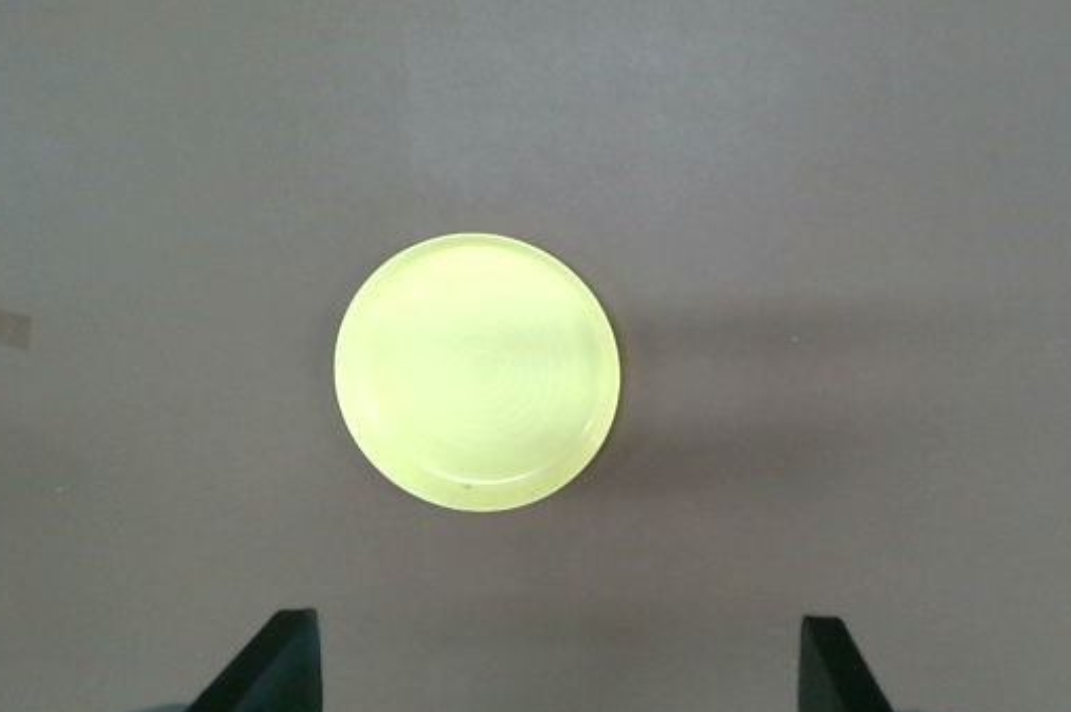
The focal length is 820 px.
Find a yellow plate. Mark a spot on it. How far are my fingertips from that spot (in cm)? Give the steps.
Where the fingertips would meet: pixel (567, 632), depth ≈ 16.4 cm
Yellow plate: pixel (477, 363), depth ≈ 54.5 cm
Ahead = object depth − fingertip depth = 54.5 − 16.4 = 38.1 cm
Right of the fingertips ≈ -8.5 cm
Down from the fingertips ≈ -4.2 cm
Distance = √(ahead² + right² + down²) = √(38.1² + (-8.5)² + (-4.2)²) = 39.3 cm
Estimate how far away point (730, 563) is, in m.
0.570
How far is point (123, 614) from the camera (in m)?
0.584
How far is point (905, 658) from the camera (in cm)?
58.0
